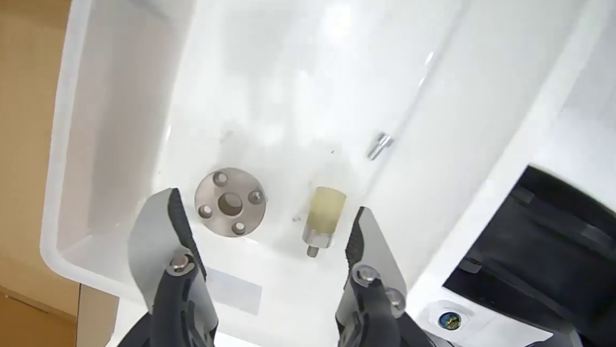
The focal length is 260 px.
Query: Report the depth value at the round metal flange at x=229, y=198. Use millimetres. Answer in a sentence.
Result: Seen from the camera, the round metal flange at x=229, y=198 lies at a depth of 192 millimetres.
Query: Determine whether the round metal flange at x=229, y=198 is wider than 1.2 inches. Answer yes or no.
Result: Yes
